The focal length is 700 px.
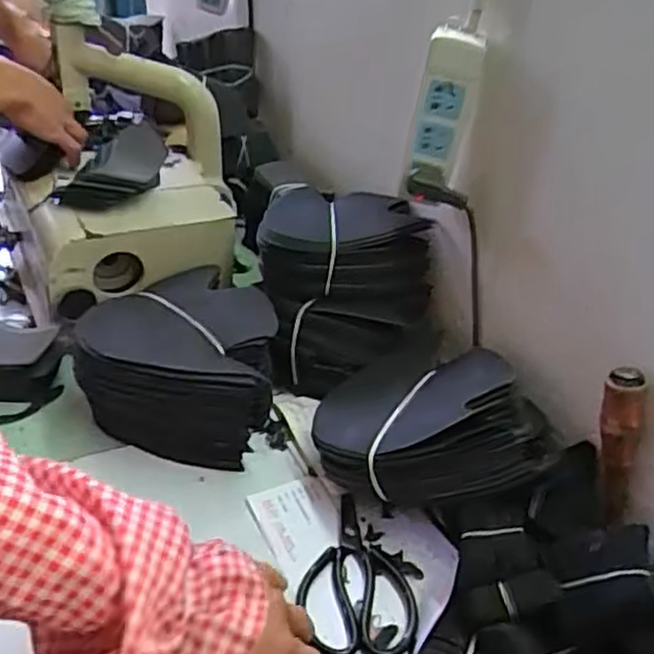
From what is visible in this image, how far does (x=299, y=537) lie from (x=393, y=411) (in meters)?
0.145

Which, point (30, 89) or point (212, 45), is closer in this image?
point (30, 89)

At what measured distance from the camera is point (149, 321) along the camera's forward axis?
70.8cm

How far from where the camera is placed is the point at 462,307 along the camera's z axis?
77.7cm

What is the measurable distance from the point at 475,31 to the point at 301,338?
0.352 m

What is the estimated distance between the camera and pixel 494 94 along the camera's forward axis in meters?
0.673

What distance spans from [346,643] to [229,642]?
0.704 feet

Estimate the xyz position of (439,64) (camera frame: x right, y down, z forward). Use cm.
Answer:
(10.5, -24.5, 65.3)

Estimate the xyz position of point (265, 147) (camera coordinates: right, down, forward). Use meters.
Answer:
(-0.106, -0.308, 1.200)

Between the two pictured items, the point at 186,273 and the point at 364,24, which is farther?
the point at 364,24

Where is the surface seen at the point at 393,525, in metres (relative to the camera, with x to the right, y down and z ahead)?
(0.063, 0.189, 0.662)

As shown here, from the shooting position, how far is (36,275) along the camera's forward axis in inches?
35.05

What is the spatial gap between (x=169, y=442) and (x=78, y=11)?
0.527m

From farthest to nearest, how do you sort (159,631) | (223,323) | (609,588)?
1. (223,323)
2. (609,588)
3. (159,631)

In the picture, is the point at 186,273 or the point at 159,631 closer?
the point at 159,631

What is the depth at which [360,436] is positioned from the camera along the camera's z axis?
64.2 centimetres

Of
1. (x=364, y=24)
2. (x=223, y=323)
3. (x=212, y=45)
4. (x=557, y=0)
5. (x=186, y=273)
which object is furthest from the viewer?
(x=364, y=24)

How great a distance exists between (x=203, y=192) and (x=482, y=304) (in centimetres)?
37.2

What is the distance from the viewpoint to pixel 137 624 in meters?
0.349

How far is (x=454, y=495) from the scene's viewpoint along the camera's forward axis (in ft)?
1.971

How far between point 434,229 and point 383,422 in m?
0.243

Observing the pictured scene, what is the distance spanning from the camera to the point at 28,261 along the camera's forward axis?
0.898m

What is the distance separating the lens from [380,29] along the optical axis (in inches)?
55.38
